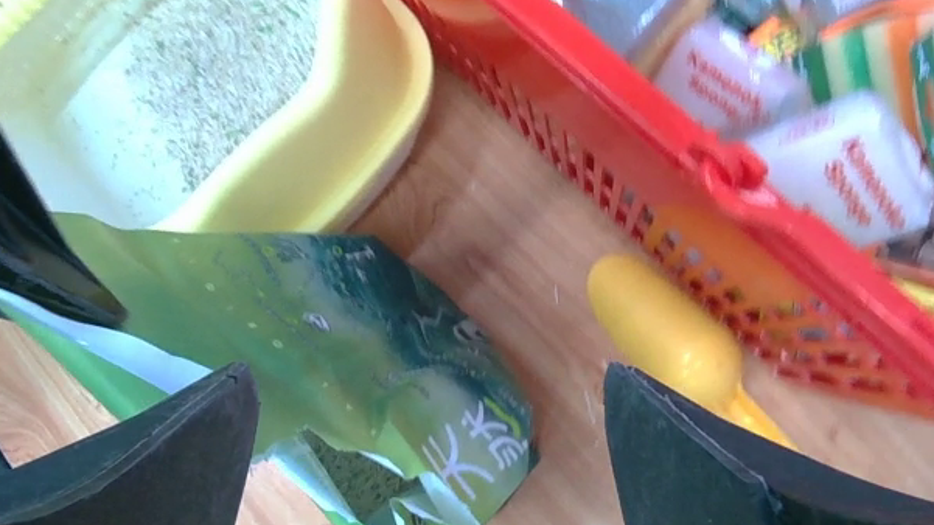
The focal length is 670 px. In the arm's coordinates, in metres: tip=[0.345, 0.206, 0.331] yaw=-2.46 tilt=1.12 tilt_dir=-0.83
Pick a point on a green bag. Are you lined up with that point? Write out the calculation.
Green bag: pixel (393, 420)
Going straight down, the gripper lands at: (459, 418)
Offset right in the picture ≈ -0.024 m
Offset up in the picture ≈ -0.002 m
Picture right, in the arm's axes = (cos(yaw), sin(yaw)) = (cos(-2.46), sin(-2.46)) = (-0.777, -0.630)
Picture up, in the arm's axes = (-sin(yaw), cos(yaw)) = (0.630, -0.777)
Move = offset right · picture right + offset up · picture up = -0.024 · (-0.777, -0.630) + (-0.002) · (0.630, -0.777) = (0.017, 0.017) m
New position = tip + move = (0.345, 0.206) + (0.017, 0.017) = (0.362, 0.223) m
Length of the move = √(0.017² + 0.017²) = 0.024 m
Lined up (within 0.02 m)? 0.024 ≥ 0.02, so no
